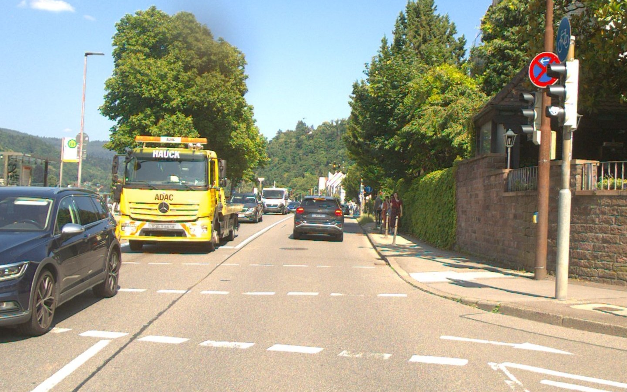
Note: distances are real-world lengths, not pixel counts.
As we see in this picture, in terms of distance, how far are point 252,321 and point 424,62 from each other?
25202 millimetres

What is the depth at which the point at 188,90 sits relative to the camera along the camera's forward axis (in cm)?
6134

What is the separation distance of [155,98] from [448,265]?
159 feet

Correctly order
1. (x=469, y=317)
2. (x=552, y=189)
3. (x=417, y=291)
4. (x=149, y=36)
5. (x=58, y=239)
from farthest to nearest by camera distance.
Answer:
1. (x=149, y=36)
2. (x=552, y=189)
3. (x=417, y=291)
4. (x=469, y=317)
5. (x=58, y=239)

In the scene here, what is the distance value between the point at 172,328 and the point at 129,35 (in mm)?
58689

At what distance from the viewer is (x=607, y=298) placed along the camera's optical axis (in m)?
9.71

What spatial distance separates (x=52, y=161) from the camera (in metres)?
28.7

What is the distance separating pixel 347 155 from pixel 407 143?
137ft

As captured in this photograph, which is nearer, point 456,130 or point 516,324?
point 516,324

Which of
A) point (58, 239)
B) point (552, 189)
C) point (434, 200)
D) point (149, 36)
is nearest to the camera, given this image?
point (58, 239)

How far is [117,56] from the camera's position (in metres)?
63.1

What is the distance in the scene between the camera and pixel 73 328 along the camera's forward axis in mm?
7991

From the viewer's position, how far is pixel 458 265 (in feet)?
49.3

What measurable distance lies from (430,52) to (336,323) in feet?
79.9

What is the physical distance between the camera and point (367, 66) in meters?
30.5

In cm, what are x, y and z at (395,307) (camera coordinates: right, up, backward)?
(111, -142, -947)

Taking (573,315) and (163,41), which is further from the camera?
(163,41)

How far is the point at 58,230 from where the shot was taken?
8.34 metres

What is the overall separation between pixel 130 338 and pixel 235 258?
9.64 metres

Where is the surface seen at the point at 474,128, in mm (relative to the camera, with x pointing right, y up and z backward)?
(4619, 1843, -20130)

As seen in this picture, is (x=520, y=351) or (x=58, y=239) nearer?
(x=520, y=351)

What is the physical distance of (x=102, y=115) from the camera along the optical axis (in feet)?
208

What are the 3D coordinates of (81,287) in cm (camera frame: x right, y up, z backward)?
(-278, -105, -855)
